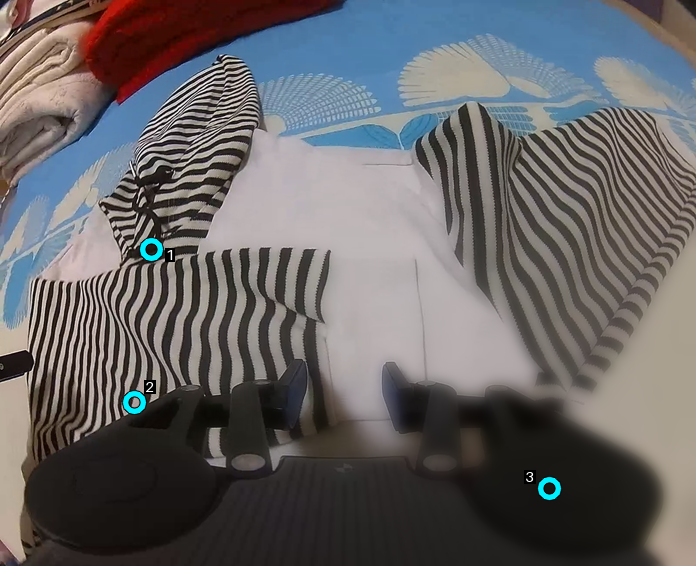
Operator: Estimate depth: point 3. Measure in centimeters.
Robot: 4.3 cm
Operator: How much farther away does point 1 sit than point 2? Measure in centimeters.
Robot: 4.7 cm
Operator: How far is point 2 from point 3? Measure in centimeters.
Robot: 26.6 cm
